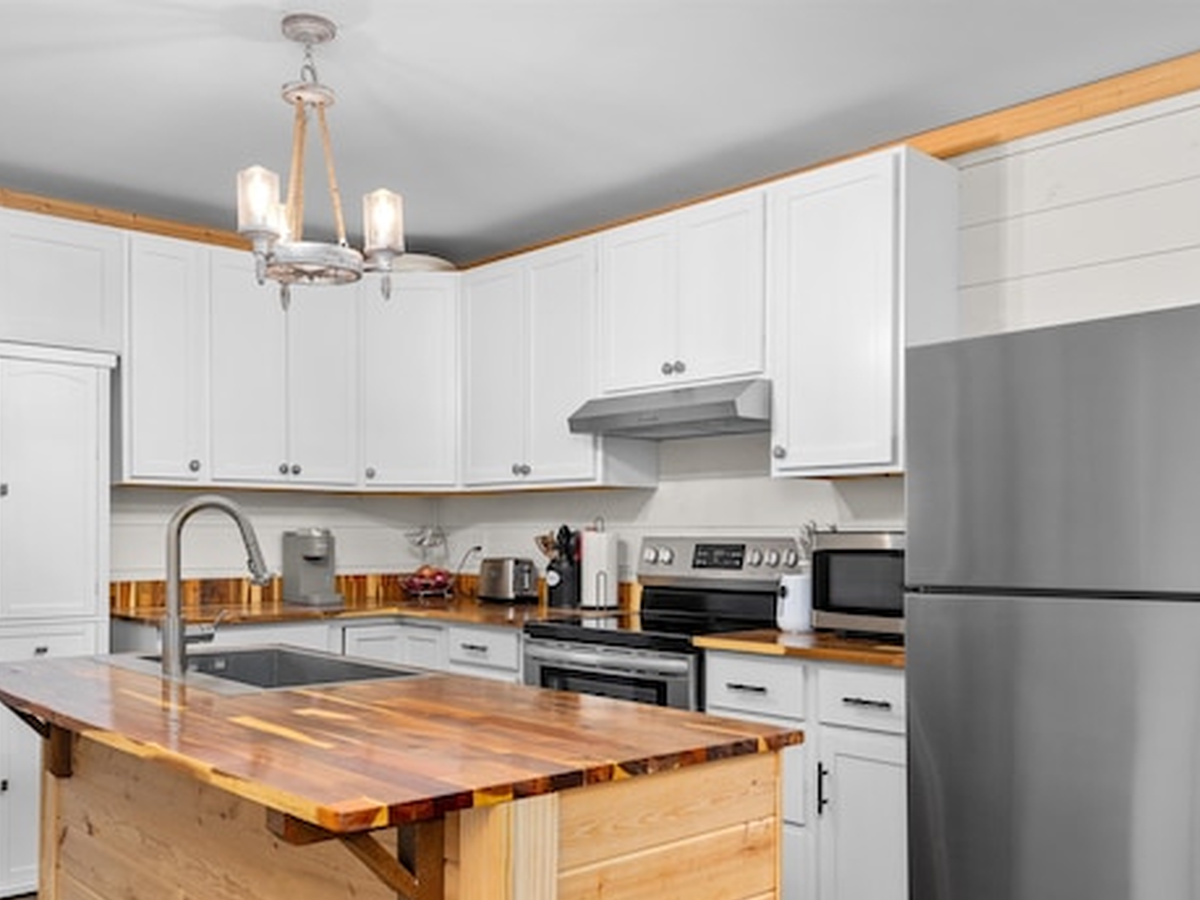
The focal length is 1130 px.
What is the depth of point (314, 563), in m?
4.82
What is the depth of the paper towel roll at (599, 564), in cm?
449.2
